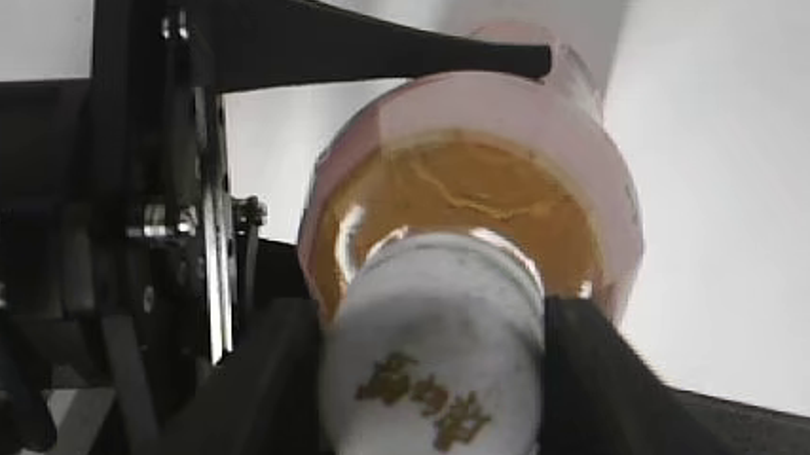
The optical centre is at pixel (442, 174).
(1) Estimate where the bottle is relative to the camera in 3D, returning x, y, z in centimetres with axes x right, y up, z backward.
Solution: (0.5, -0.4, -14.8)
